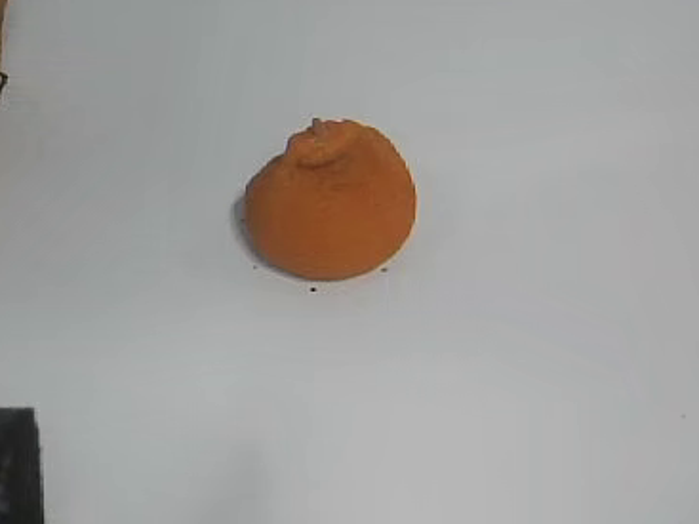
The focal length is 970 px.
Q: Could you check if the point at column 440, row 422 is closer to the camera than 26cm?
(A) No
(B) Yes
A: (A)
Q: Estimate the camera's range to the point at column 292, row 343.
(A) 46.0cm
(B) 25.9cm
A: (A)
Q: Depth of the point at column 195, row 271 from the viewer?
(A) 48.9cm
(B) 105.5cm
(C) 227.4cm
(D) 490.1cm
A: (A)
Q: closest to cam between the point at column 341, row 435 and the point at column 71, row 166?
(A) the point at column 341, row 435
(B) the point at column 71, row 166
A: (A)
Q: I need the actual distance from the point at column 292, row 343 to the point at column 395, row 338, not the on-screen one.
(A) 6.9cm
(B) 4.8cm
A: (B)
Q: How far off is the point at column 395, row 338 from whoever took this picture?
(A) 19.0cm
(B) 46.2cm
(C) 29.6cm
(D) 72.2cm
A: (B)
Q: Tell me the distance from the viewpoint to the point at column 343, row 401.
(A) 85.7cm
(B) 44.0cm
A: (B)
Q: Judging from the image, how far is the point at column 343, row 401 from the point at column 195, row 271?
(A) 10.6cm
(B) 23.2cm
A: (A)
